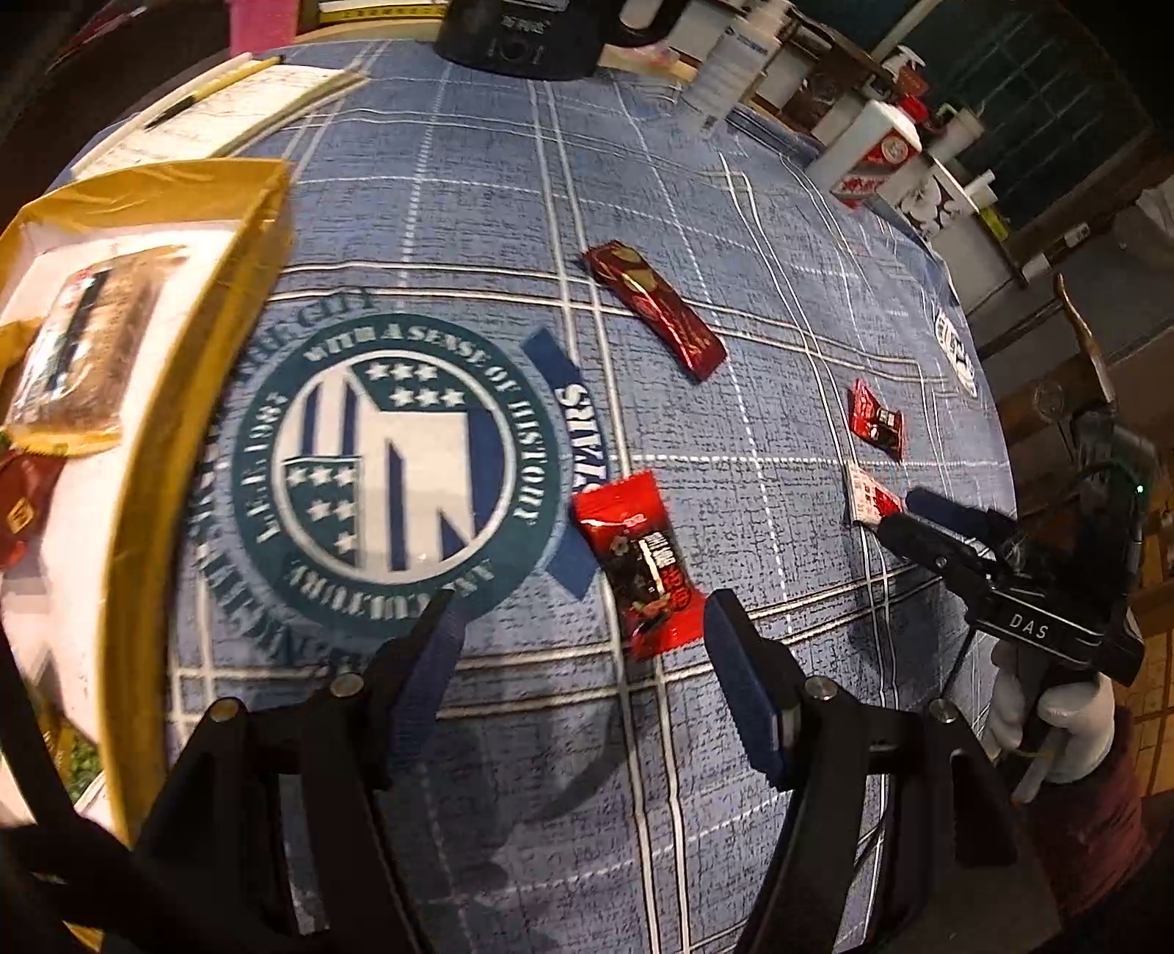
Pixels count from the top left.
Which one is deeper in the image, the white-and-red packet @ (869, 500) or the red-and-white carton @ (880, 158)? red-and-white carton
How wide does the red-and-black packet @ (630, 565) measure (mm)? 26
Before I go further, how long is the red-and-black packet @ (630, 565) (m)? 0.062
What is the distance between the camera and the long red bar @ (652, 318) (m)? 0.193
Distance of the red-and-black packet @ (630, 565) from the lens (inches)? 5.9
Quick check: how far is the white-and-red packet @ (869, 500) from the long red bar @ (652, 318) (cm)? 15.3
